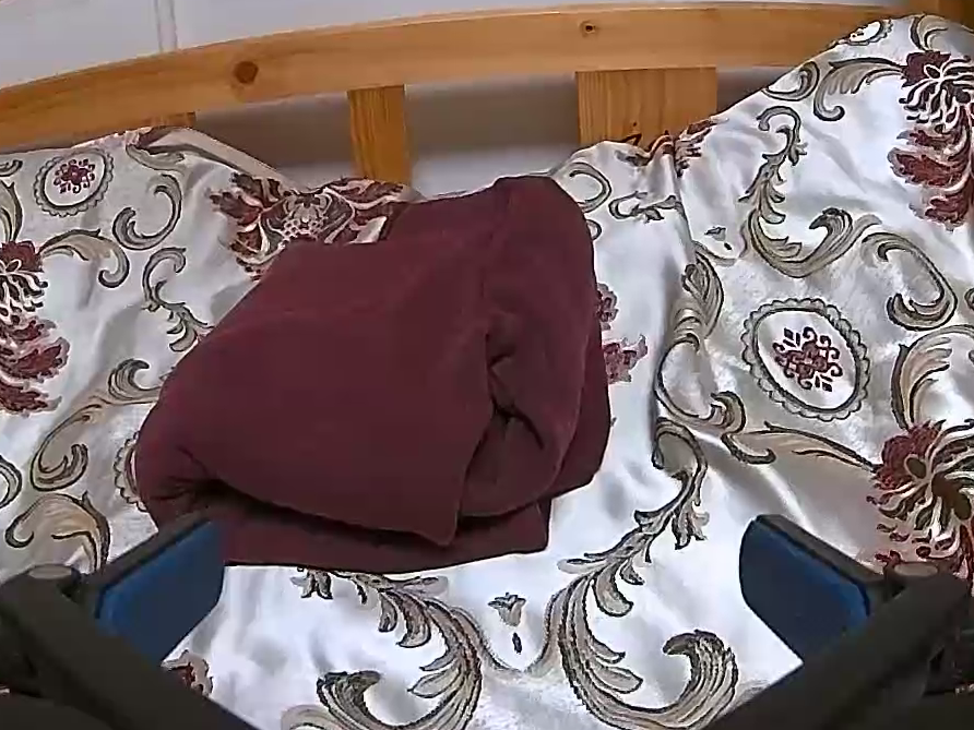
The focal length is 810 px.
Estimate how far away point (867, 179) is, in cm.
45.0
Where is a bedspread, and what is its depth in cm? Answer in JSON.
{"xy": [906, 307], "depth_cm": 38.2}
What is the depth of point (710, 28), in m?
0.612
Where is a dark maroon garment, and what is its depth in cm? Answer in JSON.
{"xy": [396, 406], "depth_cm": 33.8}
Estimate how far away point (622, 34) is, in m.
0.617
